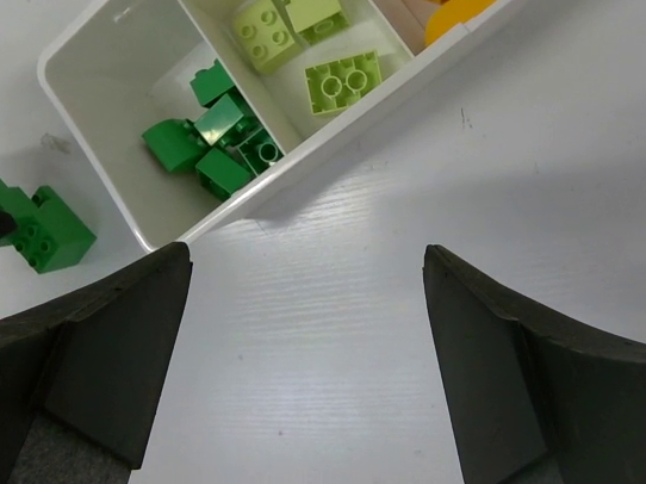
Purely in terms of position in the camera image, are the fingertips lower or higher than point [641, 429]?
higher
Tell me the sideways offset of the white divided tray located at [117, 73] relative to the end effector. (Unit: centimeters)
left 13.3
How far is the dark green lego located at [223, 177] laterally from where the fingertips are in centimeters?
left 6.0
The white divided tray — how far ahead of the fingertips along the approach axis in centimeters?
18.1
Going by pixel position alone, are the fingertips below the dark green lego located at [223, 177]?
yes
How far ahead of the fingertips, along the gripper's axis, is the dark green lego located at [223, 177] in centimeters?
12.5
